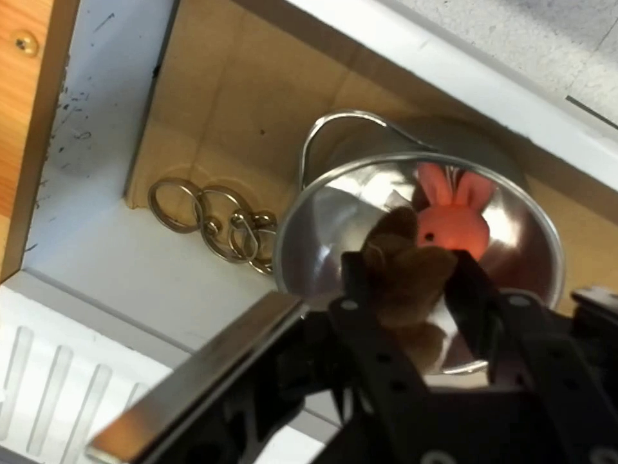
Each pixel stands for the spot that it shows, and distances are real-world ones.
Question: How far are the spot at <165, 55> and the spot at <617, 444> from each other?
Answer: about 22.8 centimetres

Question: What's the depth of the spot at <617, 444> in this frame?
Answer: about 6.8 centimetres

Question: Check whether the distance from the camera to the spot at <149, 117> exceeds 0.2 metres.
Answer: yes

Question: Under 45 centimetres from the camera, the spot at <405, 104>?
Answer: yes

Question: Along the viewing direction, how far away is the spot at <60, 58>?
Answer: about 16.1 centimetres

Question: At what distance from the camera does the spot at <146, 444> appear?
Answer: about 7.7 centimetres

